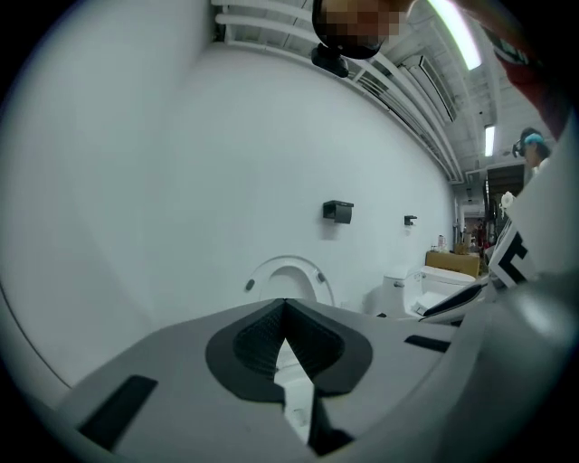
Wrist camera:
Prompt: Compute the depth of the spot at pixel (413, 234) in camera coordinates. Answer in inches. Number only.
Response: 52.0

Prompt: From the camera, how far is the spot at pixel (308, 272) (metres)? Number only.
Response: 0.488

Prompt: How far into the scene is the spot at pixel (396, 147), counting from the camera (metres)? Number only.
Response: 1.249

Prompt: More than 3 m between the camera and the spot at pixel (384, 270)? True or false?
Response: False.

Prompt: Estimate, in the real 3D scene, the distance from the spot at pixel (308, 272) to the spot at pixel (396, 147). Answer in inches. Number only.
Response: 73.7

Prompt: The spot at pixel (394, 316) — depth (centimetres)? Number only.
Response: 73.6

